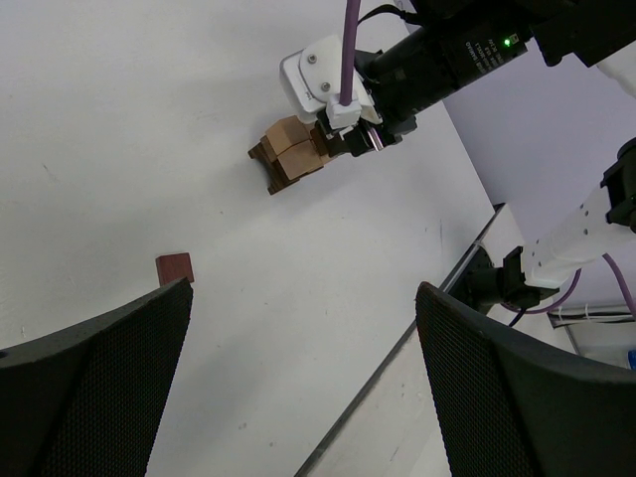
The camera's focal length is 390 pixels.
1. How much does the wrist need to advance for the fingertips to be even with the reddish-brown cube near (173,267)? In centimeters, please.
approx. 13.0cm
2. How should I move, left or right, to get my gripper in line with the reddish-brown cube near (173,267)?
left
